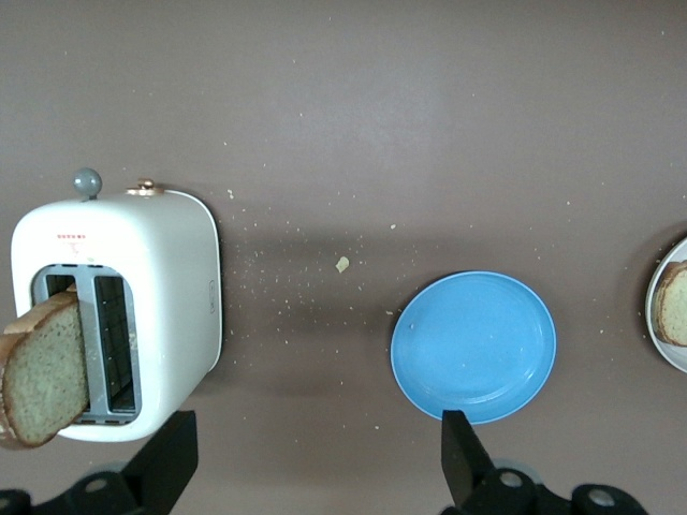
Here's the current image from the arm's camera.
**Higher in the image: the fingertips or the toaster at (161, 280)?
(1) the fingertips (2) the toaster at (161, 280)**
2

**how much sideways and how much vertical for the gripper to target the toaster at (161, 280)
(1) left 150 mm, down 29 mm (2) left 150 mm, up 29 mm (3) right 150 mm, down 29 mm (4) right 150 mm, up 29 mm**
2

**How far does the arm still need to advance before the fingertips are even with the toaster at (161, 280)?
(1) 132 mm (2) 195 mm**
2

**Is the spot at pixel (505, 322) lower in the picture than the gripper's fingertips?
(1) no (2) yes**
1

